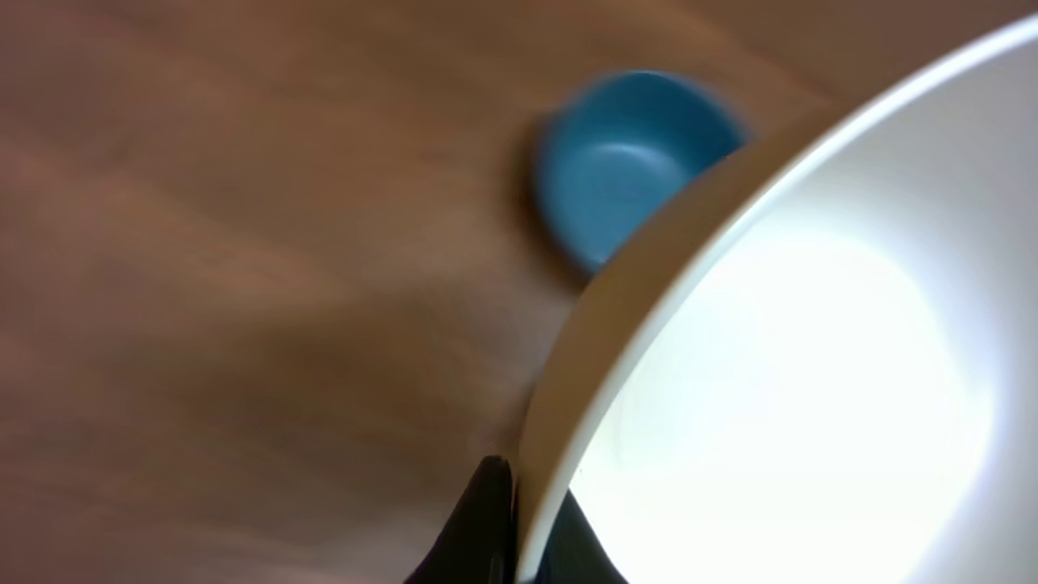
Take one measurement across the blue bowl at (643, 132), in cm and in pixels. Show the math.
True span ≈ 15.0 cm
Opposite edges: (545, 220), (697, 88)
Apparent span = sqrt((697 - 545)^2 + (220 - 88)^2) = 201 px
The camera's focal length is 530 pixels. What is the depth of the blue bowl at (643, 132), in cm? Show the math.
Depth = focal length * true span / apparent span = 530 * 15.0 / 201 = 39.6 cm
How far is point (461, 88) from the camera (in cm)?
41.2
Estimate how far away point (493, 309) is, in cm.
38.5
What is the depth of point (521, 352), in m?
0.383
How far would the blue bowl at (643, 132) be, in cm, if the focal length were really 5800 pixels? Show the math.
Depth = focal length * true span / apparent span = 5800 * 15.0 / 201 = 432.8 cm
